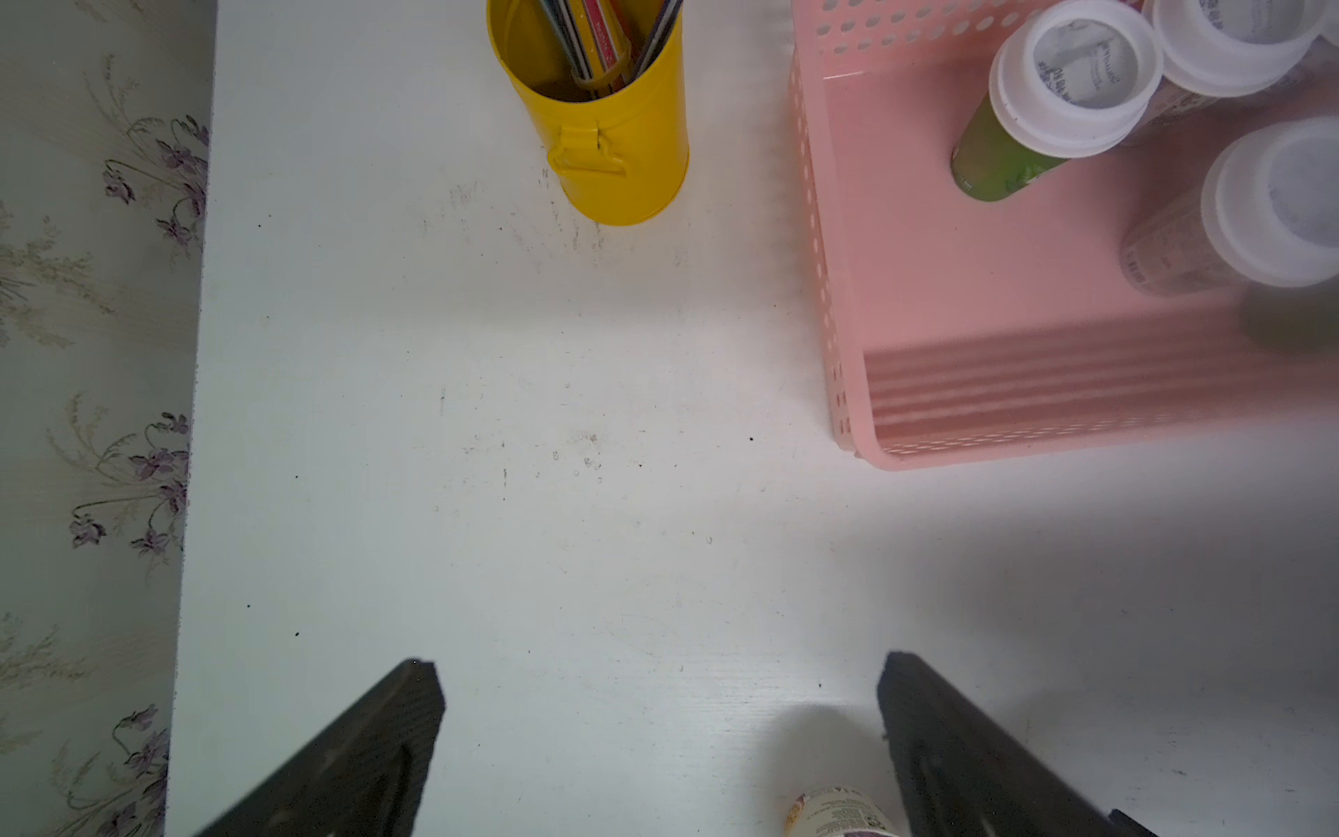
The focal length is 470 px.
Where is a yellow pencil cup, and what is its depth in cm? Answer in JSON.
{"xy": [616, 141], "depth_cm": 23.0}
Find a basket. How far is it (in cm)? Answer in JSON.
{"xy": [997, 347], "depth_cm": 29.3}
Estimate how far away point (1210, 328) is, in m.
0.283
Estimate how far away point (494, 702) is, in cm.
30.4
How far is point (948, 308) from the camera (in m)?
0.297
